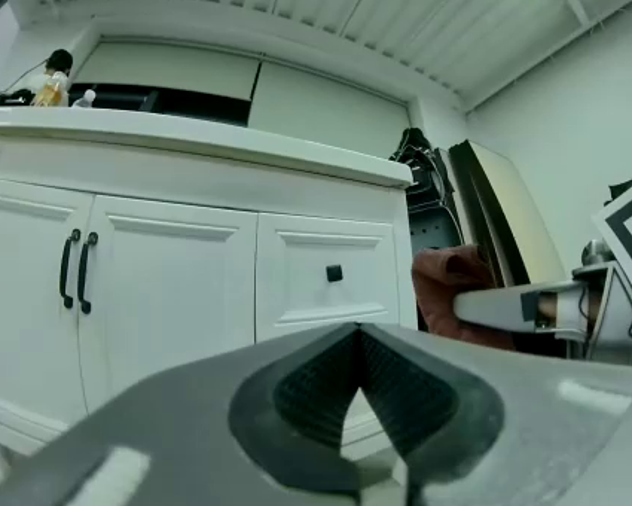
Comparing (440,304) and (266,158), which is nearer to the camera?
(440,304)

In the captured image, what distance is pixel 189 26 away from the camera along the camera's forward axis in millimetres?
1289

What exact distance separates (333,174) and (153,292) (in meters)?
0.394

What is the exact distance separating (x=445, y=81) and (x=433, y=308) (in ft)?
10.104

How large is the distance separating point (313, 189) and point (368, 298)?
0.248 metres

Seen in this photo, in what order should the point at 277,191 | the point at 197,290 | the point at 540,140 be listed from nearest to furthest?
the point at 197,290, the point at 277,191, the point at 540,140

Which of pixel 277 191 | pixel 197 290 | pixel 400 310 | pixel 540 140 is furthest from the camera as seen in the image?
pixel 540 140

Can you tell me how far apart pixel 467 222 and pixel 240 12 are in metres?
2.914

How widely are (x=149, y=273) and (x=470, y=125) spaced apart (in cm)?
333.3

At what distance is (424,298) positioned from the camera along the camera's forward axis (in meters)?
0.183

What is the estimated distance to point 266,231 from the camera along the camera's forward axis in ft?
1.310

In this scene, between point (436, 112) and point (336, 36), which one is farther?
point (436, 112)

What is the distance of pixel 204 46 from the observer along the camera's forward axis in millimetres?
1501

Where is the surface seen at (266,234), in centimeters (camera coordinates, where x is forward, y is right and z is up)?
(39.9, -8.7, 3.2)

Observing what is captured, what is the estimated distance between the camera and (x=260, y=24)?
55.98 inches

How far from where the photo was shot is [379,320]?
451mm

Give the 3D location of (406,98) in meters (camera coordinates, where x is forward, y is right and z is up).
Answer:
(2.035, 1.009, 1.753)

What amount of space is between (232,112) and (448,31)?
87.64 inches

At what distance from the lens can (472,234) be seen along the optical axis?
1.647 m

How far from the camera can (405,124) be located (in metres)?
2.089

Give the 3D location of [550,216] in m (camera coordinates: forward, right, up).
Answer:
(1.469, 2.278, 0.250)

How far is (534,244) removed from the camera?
1.356 meters

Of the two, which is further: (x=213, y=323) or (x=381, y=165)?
(x=381, y=165)
